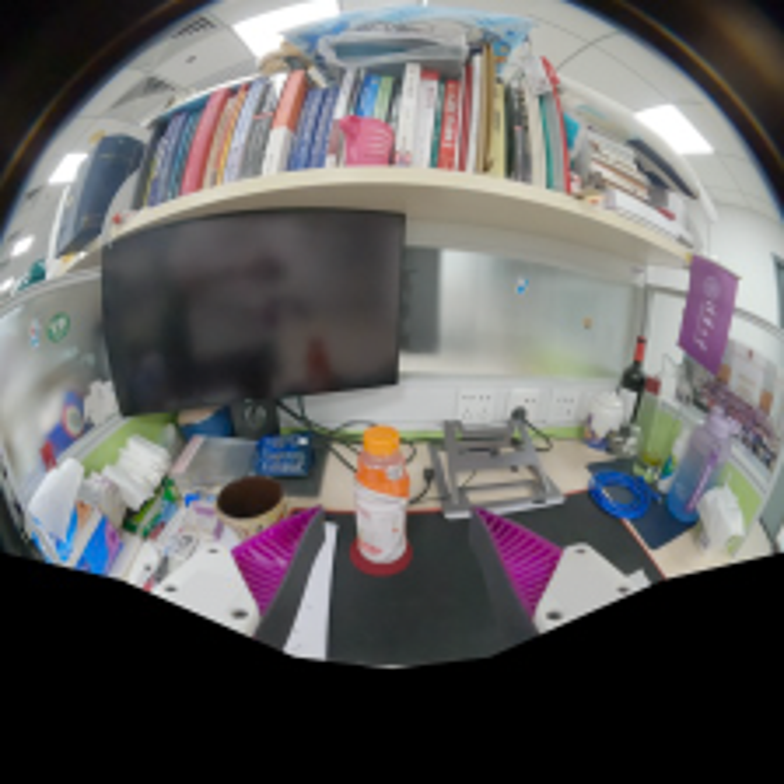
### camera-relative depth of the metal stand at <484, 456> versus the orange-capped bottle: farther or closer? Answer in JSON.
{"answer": "farther"}

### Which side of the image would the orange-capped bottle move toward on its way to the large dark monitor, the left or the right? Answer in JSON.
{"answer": "left"}

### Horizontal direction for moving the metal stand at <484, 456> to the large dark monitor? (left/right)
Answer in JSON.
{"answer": "left"}

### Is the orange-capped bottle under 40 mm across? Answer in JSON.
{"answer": false}

